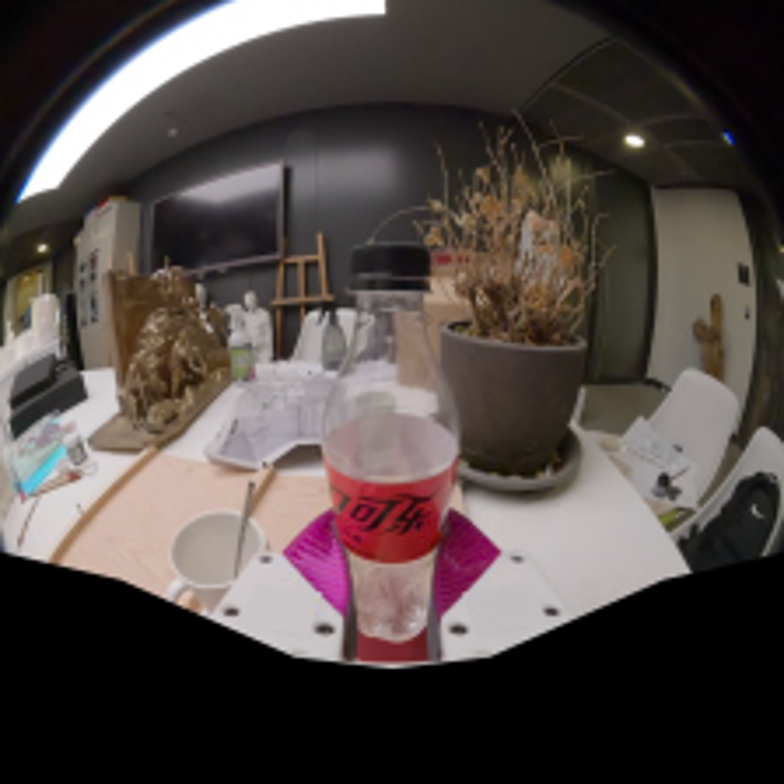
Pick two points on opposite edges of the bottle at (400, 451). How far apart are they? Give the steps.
Real size ~ 4.3 cm
Endpoints: (323, 451), (456, 451)
Size in pixels = 456 - 323 = 133 px
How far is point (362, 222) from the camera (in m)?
2.16
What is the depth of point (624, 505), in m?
0.32
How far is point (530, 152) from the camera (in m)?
1.93
